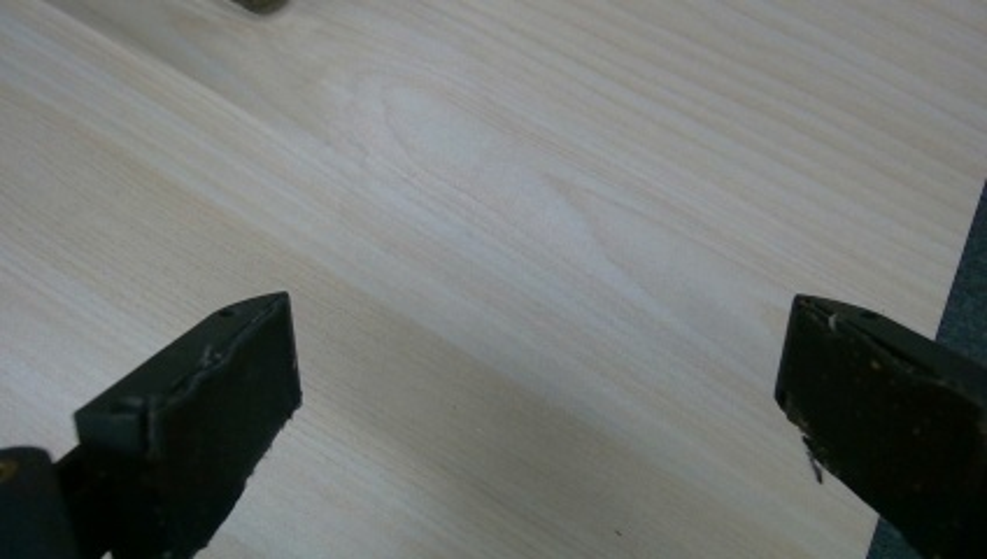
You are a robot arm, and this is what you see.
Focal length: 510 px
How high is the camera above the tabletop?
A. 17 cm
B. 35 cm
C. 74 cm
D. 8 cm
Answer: A.
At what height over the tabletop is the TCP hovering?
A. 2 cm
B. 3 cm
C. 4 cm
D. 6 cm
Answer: D.
